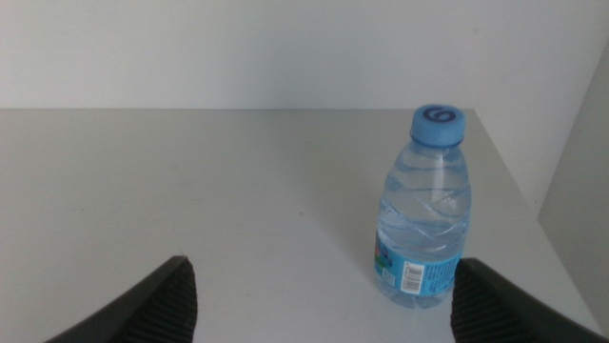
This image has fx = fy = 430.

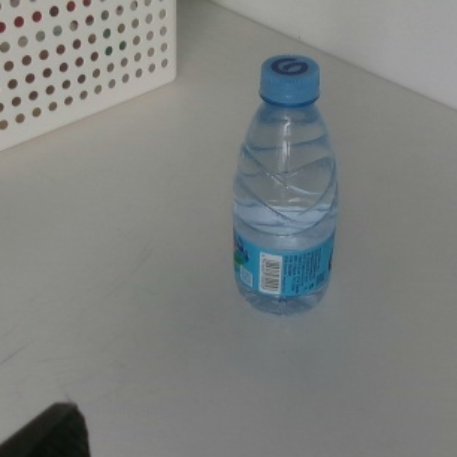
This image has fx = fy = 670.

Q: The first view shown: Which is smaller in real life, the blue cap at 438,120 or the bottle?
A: the blue cap
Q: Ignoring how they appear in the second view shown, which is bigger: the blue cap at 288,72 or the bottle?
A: the bottle
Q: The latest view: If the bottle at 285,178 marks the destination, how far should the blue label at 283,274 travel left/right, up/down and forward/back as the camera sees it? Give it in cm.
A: 0.0 cm to the right, 5.5 cm up, 4.2 cm back
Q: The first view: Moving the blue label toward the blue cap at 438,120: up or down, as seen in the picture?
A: up
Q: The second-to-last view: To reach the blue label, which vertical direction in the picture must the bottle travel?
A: down
